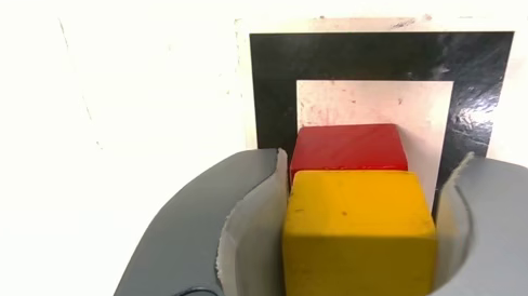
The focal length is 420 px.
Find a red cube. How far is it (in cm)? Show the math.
Location: (350, 146)
Edge pixels: (293, 153), (402, 144)
Size in pixels = √((402 - 293)² + (153 - 144)²) = 109 px
Physical size ≈ 4.0 cm
Depth = focal length · physical size / size in pixels = 420 · 4.0 / 109 = 15.4 cm
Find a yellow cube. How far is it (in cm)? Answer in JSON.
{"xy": [359, 241], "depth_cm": 10.7}
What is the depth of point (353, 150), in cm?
15.2
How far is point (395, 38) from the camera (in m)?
0.157
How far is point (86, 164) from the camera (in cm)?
20.7
